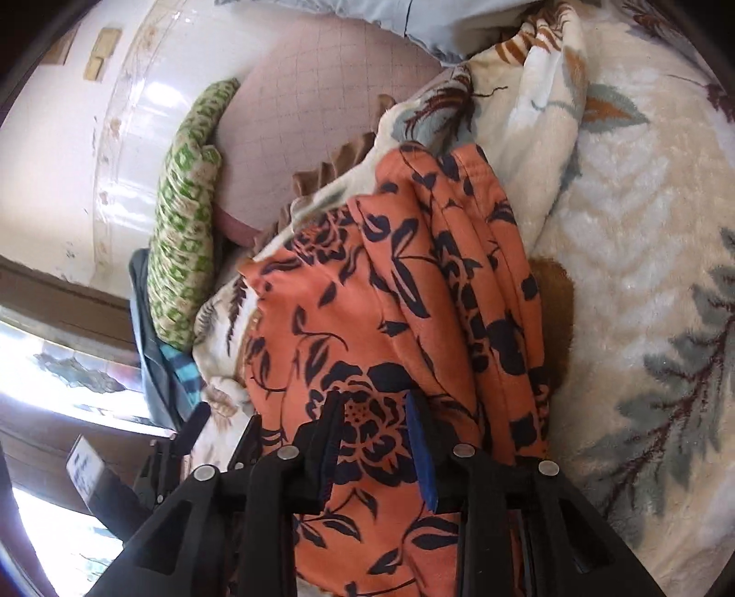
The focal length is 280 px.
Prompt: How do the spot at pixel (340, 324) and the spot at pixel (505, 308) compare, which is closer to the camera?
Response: the spot at pixel (505, 308)

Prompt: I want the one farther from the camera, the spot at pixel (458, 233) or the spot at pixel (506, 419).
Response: the spot at pixel (458, 233)

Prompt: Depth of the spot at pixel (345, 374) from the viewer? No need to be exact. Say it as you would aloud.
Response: fourteen centimetres

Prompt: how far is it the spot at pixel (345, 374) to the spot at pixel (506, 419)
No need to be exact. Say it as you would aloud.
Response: eight centimetres

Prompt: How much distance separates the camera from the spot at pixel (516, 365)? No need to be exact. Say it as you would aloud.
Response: ten centimetres

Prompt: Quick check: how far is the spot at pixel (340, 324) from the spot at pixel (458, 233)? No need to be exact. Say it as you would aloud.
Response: eight centimetres

